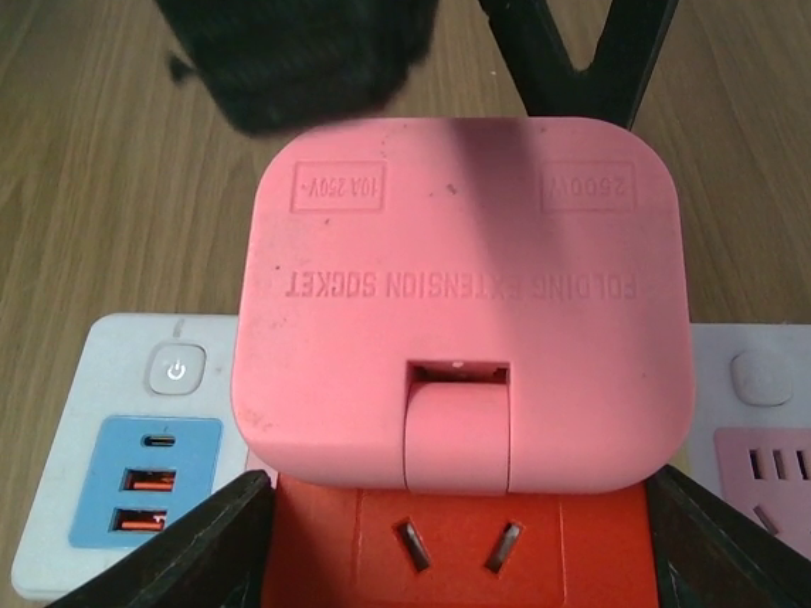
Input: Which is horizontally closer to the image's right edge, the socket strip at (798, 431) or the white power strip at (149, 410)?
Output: the socket strip
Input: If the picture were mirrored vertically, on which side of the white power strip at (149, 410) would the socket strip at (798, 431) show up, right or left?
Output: right
